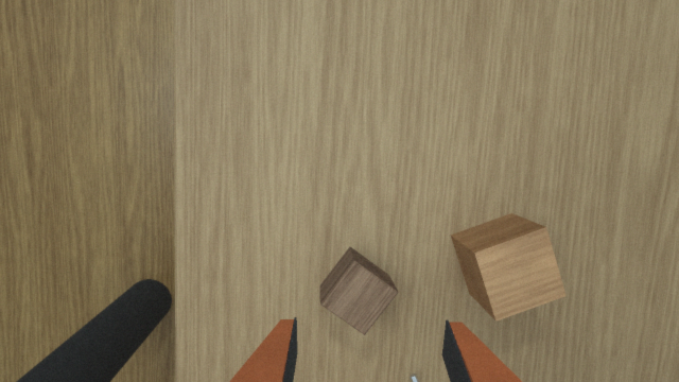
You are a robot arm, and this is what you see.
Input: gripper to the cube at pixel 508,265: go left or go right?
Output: Right
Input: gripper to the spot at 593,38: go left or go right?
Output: Right
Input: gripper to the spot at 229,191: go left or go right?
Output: Left
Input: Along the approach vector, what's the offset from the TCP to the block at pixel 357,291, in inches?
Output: 3.6 inches
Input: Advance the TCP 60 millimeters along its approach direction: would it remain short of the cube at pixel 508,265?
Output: Yes
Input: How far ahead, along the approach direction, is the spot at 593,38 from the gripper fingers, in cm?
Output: 16.4 centimeters
